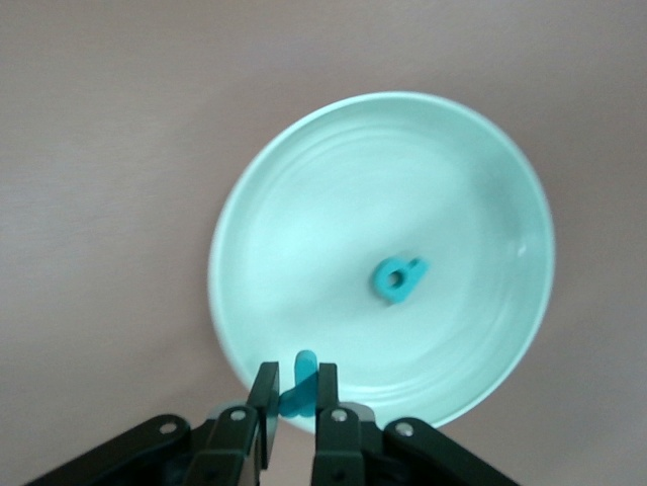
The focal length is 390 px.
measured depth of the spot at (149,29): 20.1 cm
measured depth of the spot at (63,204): 20.7 cm
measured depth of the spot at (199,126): 21.2 cm
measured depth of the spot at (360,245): 23.2 cm
